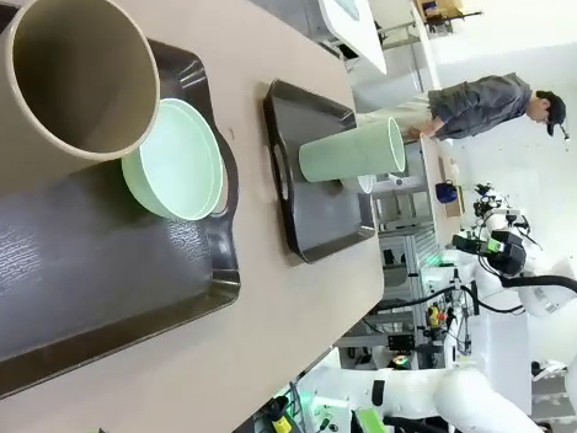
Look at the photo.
required jaw opening for the green cup near <369, 149> ... 73 mm
depth to the tan cup near <60, 100> ... 235 mm
farther from viewpoint the dark glossy tray near <11, 293> vs the green cup near <369, 149> ... the green cup
